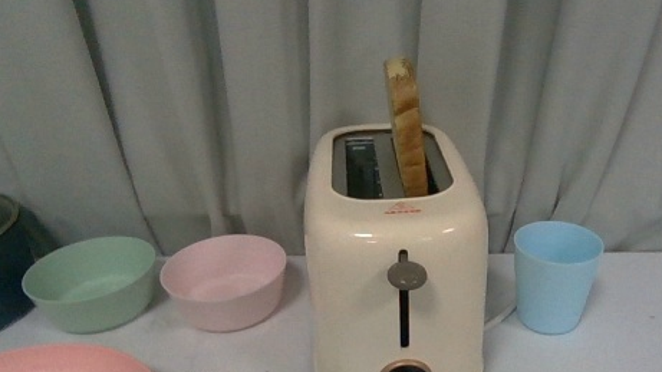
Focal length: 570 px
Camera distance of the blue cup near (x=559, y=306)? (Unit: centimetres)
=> 49.3
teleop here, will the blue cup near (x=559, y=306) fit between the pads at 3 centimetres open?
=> no
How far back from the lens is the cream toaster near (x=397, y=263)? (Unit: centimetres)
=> 35.4
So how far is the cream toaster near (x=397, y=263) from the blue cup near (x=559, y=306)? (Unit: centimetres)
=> 20.4
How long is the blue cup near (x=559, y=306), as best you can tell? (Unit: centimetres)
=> 10.3
